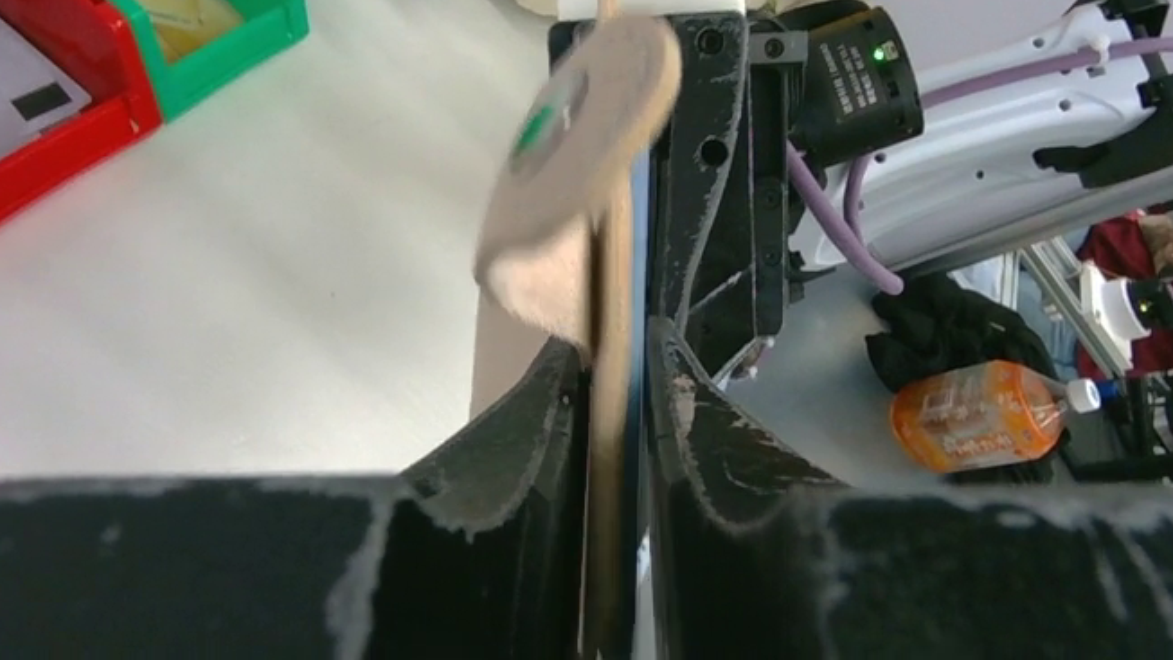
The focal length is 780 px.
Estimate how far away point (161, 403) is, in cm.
40.7
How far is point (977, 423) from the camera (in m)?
0.803
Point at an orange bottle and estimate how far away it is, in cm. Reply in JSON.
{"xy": [976, 418], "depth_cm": 80.4}
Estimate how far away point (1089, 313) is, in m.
1.406
